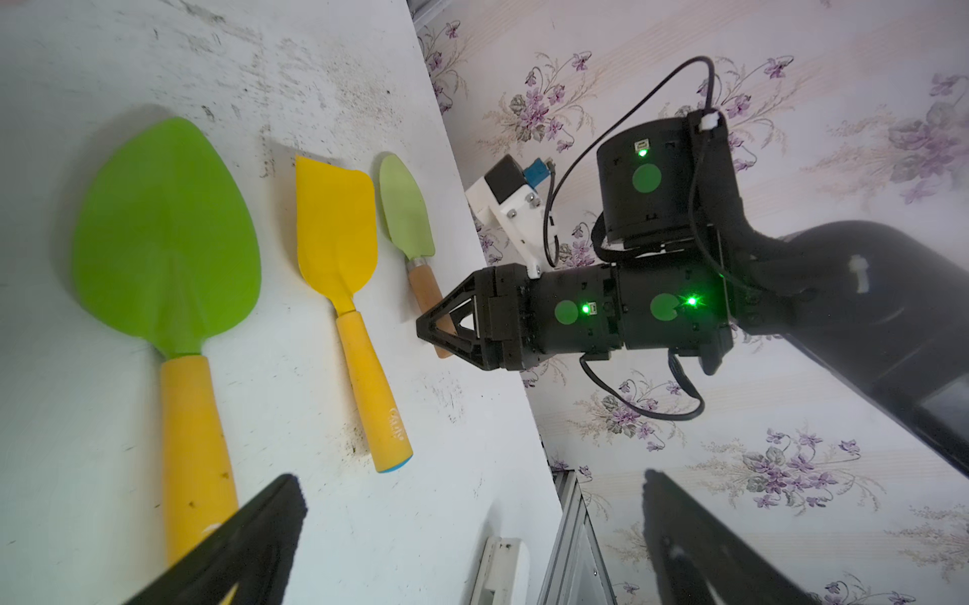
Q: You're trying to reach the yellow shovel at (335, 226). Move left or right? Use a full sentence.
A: The yellow shovel at (335, 226) is positioned to the gripper's left.
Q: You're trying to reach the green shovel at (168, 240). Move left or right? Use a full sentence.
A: The green shovel at (168, 240) is positioned to the gripper's left.
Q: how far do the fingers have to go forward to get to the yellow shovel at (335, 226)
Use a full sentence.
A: The forward distance from the fingertips along the tool axis to the yellow shovel at (335, 226) is 6.9 inches.
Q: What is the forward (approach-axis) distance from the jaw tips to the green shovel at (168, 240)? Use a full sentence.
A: The approach depth from the fingertips to the green shovel at (168, 240) is about 3.7 inches.
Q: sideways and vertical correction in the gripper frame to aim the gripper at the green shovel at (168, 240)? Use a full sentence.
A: The in-plane displacement from the gripper axis to the green shovel at (168, 240) amounts to 5.9 inches to the left and 1.5 inches up.
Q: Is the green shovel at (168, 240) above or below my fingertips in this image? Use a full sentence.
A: The green shovel at (168, 240) appears above the fingertips in the image.
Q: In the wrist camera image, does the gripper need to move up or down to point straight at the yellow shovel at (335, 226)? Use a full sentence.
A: In the gripper's camera frame, the direction toward the yellow shovel at (335, 226) is up.
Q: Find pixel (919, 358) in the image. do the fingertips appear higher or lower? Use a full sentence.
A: In the image, the fingertips appear lower than pixel (919, 358).
